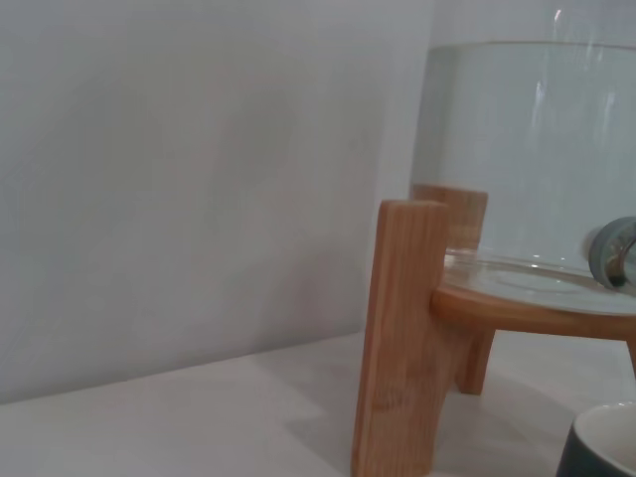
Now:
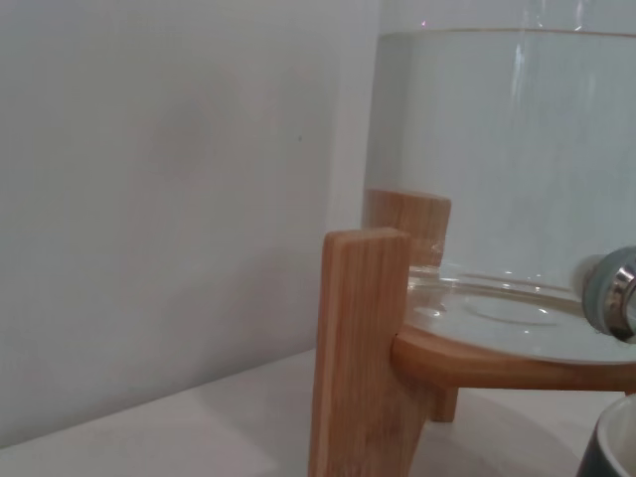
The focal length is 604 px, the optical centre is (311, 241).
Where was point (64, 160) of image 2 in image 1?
[162, 148]
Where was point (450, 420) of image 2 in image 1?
[478, 393]
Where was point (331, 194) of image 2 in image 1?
[377, 194]
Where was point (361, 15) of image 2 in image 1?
[410, 38]
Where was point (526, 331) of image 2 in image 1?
[544, 292]
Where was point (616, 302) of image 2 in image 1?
[615, 258]
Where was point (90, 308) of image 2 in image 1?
[173, 275]
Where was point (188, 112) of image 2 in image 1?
[261, 114]
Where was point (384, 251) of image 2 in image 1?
[428, 217]
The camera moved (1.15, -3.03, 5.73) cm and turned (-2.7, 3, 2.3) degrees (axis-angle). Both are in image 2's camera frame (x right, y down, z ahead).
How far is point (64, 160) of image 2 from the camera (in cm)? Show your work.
Same point in image 1: (162, 148)
Lens distortion: small
With the camera's turn undone = (162, 148) rotated by (2.7, -3, -2.3) degrees = (122, 124)
Disparity in x = 122 − 64 = 58 px
Pixels from centre = 122 − 311 = -189 px
Depth = (focal length × move right − pixels from centre × move ahead) / disparity = (604 × 1.15 − (-189) × 5.73) / 58 = (694.6 − (-1082.97)) / 58 = 1777.57 / 58 = 30.6 cm
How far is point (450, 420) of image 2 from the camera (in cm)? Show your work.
Same point in image 1: (478, 393)
Lens distortion: small
With the camera's turn undone = (478, 393) rotated by (2.7, -3, -2.3) degrees = (448, 355)
Disparity in y = 355 − 420 = -65 px
Pixels from centre = 355 − 241 = 114 px
Depth = (focal length × move down − pixels from centre × move ahead) / disparity = (604 × (-3.03) − 114 × 5.73) / (-65) = (-1830.12 − 653.22) / (-65) = -2483.34 / (-65) = 38.2 cm
